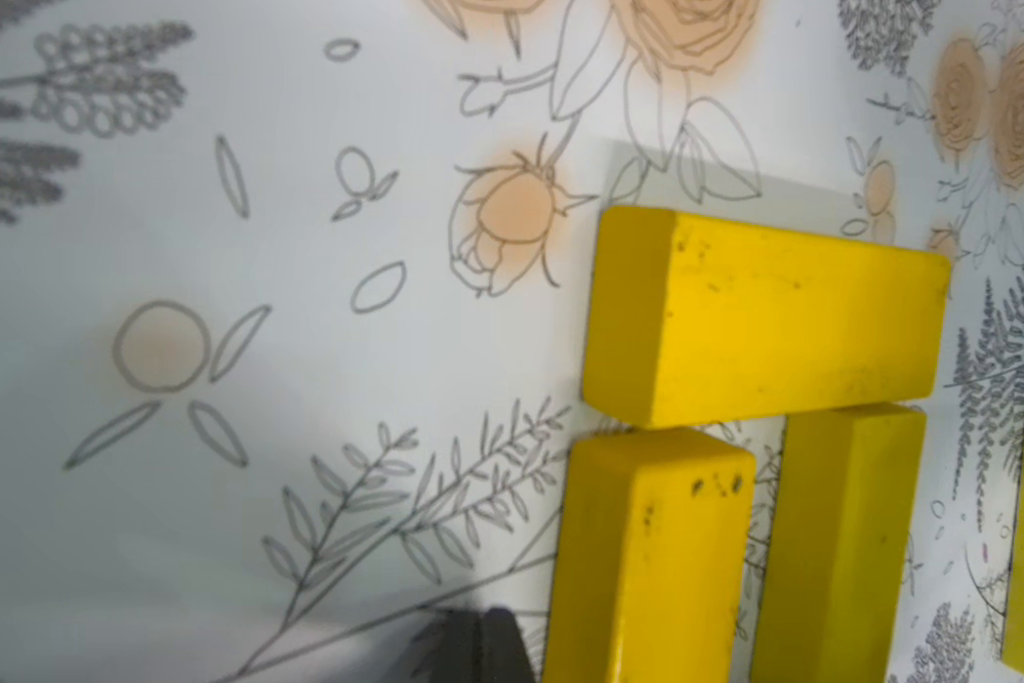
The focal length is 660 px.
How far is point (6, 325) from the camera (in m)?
0.06
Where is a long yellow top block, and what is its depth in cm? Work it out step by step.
Pixel: (744, 322)
Opposite edges: (750, 416), (777, 230)
Size in pixels = √((777 − 750)² + (416 − 230)²) = 188 px
Actual size ≈ 2.8 cm
Distance from the camera = focal length × actual size / size in pixels = 660 × 2.8 / 188 = 9.8 cm
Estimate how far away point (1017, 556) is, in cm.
22.5
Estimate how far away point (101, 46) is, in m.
0.06
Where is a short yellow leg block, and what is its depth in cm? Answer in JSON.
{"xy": [659, 489], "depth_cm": 9.4}
